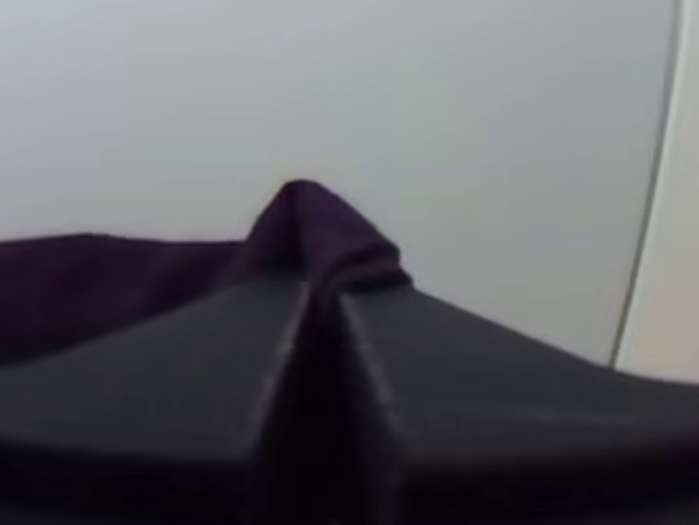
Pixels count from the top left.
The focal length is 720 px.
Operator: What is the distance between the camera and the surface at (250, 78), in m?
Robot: I'd estimate 0.673 m.
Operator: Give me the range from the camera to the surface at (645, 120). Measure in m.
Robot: About 0.850 m.
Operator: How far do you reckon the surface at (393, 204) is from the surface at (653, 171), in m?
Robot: approx 0.366 m
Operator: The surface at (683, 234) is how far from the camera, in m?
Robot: I'd say 0.879 m.
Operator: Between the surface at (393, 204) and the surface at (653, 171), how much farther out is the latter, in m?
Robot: 0.124 m more distance.
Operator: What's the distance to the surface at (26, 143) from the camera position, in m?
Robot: Looks like 0.601 m.
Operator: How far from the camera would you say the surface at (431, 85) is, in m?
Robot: The camera is 0.740 m from the surface at (431, 85).
